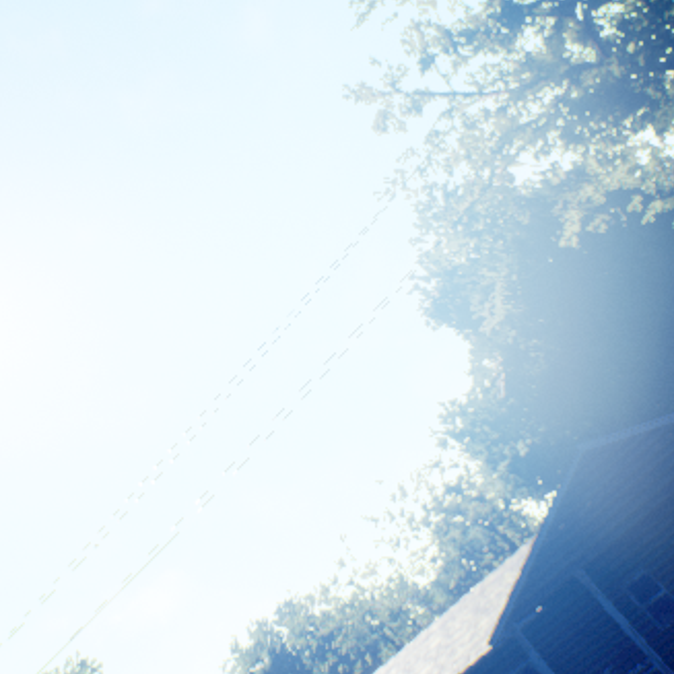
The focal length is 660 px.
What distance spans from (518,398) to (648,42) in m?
28.5

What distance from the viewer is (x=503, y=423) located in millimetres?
40817

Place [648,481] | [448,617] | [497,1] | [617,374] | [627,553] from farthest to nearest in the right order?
[617,374] > [448,617] > [627,553] > [648,481] > [497,1]

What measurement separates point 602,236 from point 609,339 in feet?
23.5

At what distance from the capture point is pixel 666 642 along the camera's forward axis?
22.3 m

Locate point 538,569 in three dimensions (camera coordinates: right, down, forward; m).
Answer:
(5.51, 6.42, 19.62)

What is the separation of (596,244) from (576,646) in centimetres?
2851

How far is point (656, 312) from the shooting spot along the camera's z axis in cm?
4141

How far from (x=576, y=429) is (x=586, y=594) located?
73.6 feet

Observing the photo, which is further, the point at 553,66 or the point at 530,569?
the point at 530,569

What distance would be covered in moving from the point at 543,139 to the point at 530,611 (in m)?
14.1

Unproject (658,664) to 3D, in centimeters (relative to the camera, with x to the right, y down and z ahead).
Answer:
(788, 808, 1798)

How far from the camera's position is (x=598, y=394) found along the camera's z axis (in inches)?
1546

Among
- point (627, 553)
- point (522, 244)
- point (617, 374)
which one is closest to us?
point (627, 553)

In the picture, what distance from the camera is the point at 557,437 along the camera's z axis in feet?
154

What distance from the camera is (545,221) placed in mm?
43423

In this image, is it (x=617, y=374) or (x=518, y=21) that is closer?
(x=518, y=21)

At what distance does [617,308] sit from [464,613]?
21426 millimetres

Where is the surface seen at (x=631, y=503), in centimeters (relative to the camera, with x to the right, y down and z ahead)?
(766, 432, 1873)

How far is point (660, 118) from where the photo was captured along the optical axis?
22.0 metres

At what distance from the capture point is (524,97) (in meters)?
18.7

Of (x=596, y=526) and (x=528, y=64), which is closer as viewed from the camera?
(x=528, y=64)

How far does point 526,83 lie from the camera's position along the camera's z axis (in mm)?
19450
